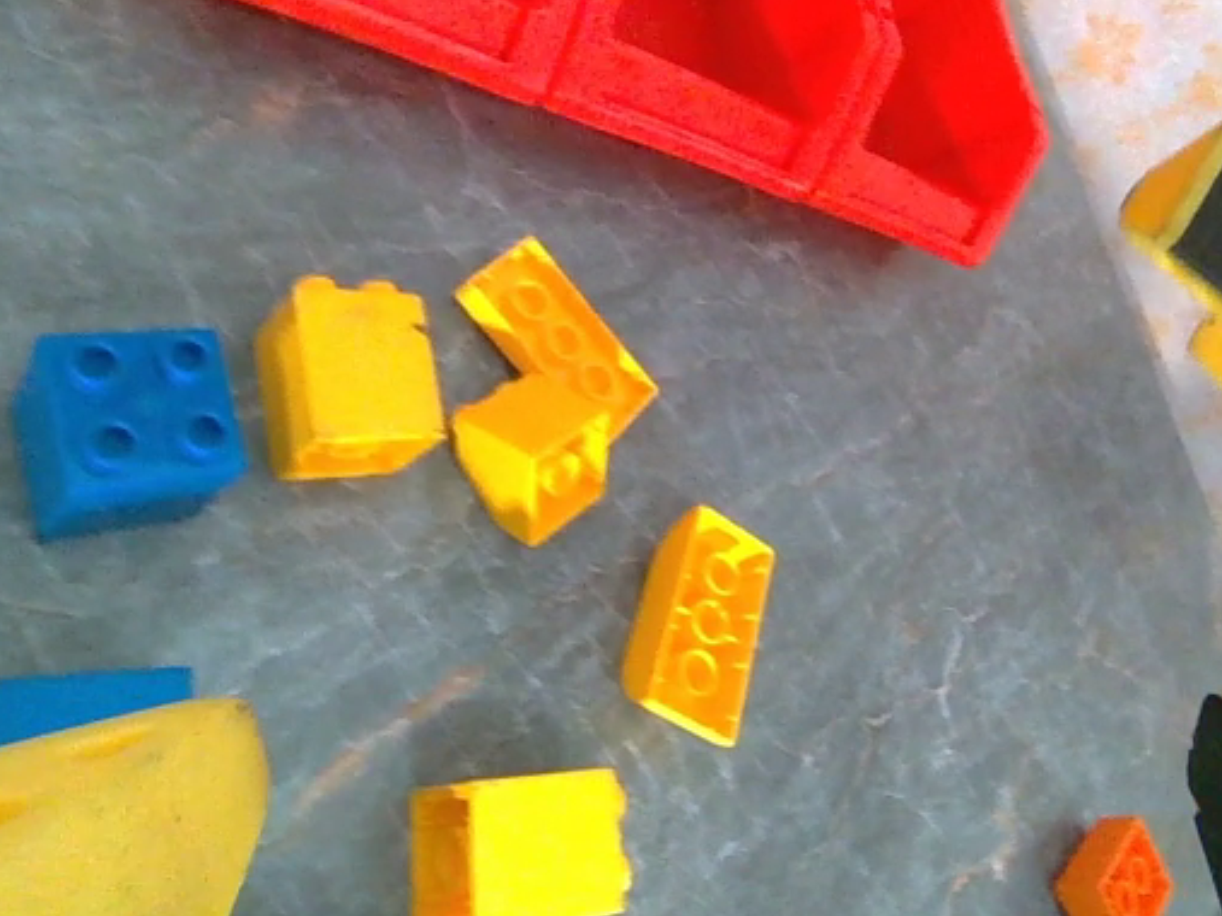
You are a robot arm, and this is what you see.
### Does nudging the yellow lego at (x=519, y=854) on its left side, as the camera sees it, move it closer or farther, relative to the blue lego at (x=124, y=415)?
Farther.

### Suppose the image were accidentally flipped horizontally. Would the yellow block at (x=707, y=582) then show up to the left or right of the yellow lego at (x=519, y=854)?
Left.

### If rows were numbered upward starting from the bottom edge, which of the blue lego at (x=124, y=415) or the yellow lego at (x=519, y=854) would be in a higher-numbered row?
The blue lego.

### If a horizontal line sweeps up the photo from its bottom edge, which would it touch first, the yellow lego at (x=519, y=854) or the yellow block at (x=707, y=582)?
The yellow lego.

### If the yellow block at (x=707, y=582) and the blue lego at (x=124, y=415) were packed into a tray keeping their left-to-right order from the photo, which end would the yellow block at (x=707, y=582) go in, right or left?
Right.

